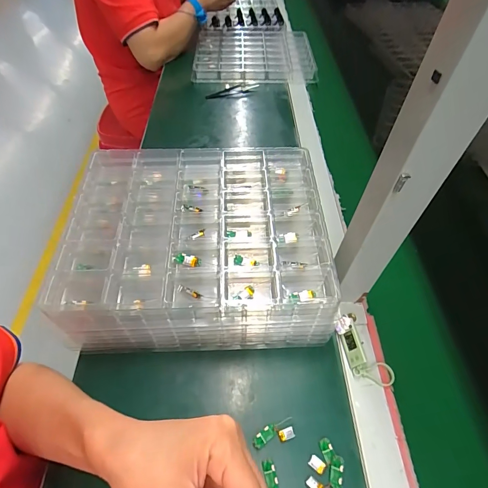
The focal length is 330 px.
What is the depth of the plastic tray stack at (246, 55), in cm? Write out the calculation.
Opposite edges: (194, 56), (313, 55)
True size ~ 29.8 cm
Apparent size = sqrt((313 - 194)**2 + (56 - 55)**2) = 119 px
Distance = focal length * true size / apparent size = 330 * 29.8 / 119 = 82.6 cm
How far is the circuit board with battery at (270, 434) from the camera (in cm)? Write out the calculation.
Opposite edges: (252, 443), (293, 430)
True size ~ 4.3 cm
Apparent size = sqrt((293 - 252)**2 + (443 - 430)**2) = 43 px
Distance = focal length * true size / apparent size = 330 * 4.3 / 43 = 33.0 cm
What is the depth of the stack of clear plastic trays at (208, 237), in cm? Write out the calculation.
Opposite edges: (40, 297), (340, 297)
True size ~ 38.3 cm
Apparent size = 340 - 40 = 300 px
Distance = focal length * true size / apparent size = 330 * 38.3 / 300 = 42.1 cm
